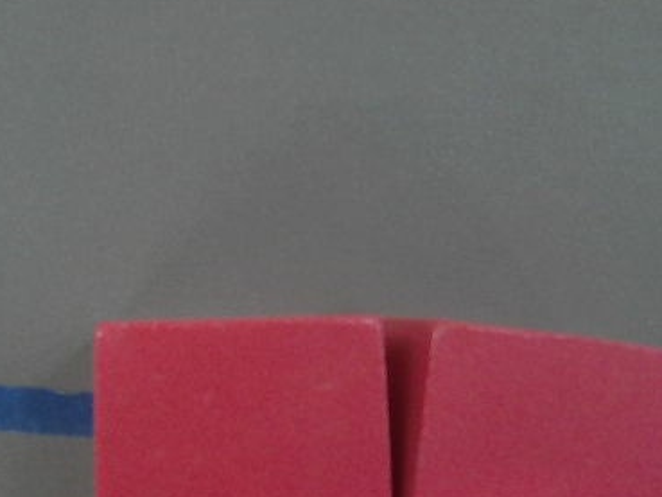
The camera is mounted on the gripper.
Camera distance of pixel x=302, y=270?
193 millimetres
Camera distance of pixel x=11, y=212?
181 millimetres
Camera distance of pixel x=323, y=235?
194 millimetres
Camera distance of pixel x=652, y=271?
209 millimetres
